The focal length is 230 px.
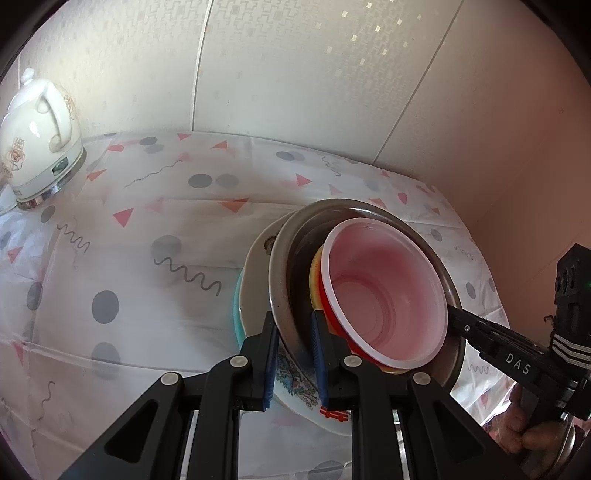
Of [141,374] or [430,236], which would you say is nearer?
[141,374]

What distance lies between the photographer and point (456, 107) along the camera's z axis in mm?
334

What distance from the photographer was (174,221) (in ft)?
0.69

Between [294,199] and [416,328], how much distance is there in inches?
8.01

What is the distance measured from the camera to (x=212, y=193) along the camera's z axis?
0.25 meters

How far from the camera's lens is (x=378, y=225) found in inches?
6.69

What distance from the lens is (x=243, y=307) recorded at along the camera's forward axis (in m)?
0.13

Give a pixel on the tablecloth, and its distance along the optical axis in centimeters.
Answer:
[129, 240], 18.1 centimeters

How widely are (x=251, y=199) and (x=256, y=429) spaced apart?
23.5 centimetres

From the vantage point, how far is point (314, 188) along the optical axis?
12.03 inches

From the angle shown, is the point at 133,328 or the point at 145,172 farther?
the point at 145,172

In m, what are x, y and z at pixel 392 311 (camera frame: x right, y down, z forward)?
(0.084, 0.046, 0.178)

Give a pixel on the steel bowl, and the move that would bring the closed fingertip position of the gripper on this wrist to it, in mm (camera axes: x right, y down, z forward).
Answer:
(280, 280), offset (-7, -22, -9)

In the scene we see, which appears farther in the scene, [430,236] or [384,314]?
[430,236]

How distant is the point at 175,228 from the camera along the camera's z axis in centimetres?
20.6

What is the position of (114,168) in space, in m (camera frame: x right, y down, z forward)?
(-0.250, -0.125, 0.223)

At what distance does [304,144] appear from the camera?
1.311 ft

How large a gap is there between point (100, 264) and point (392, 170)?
586 mm

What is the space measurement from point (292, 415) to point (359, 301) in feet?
0.35
